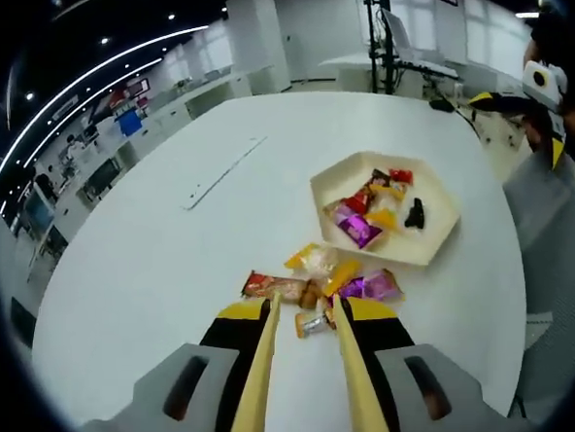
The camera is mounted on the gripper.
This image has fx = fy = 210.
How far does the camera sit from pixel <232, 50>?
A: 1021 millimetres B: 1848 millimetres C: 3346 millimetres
C
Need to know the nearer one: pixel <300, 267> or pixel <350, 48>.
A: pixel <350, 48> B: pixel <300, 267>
B
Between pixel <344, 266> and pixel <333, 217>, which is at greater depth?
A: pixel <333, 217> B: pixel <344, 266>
A
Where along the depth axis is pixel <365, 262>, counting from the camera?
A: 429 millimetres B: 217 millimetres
B
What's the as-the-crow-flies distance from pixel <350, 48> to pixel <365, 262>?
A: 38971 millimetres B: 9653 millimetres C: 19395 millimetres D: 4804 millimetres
D
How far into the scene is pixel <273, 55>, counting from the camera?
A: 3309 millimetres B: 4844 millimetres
A
